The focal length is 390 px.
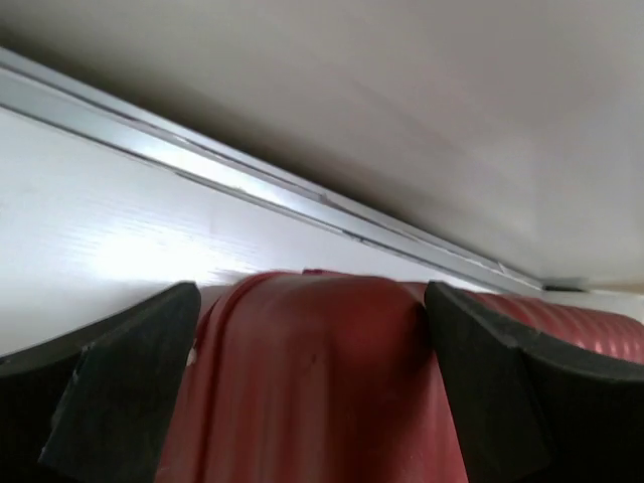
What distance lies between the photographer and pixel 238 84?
30.8 centimetres

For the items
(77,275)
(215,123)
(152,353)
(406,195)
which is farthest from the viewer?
(406,195)

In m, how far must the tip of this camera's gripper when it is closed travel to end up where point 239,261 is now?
0.228

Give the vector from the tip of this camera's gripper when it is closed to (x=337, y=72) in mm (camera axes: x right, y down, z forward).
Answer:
(15, -143, 135)

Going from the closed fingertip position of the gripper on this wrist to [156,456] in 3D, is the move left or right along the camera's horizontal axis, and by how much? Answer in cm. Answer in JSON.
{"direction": "left", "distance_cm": 4.3}

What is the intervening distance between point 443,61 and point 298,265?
0.754 feet

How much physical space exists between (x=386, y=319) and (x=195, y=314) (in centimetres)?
7.0

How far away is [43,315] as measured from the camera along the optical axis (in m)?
0.267

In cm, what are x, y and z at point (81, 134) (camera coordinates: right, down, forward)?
(-18.4, -8.5, 29.3)

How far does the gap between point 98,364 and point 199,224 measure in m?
0.271

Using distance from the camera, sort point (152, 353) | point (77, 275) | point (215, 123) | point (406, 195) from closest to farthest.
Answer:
point (152, 353) → point (77, 275) → point (215, 123) → point (406, 195)

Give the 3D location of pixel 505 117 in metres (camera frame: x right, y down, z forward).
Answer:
(0.144, -0.104, 0.312)

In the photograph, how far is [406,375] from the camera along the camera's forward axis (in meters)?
0.134

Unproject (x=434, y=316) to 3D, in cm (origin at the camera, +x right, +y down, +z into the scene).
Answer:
(3.7, 2.3, 13.3)

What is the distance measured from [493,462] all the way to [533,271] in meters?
0.720

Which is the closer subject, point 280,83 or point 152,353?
point 152,353

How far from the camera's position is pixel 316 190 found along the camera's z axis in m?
0.438

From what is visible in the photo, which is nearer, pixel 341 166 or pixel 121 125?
pixel 121 125

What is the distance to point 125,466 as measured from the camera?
0.308 ft

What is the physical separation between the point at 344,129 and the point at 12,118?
248 mm

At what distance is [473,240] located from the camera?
0.603 meters

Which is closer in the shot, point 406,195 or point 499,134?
point 499,134

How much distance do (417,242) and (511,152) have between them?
0.675 ft

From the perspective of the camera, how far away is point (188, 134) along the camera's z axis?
350mm

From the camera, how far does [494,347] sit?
0.288 ft

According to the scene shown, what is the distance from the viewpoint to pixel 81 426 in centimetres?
7.7

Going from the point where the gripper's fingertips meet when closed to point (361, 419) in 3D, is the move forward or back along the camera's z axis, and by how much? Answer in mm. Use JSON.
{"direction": "back", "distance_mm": 24}
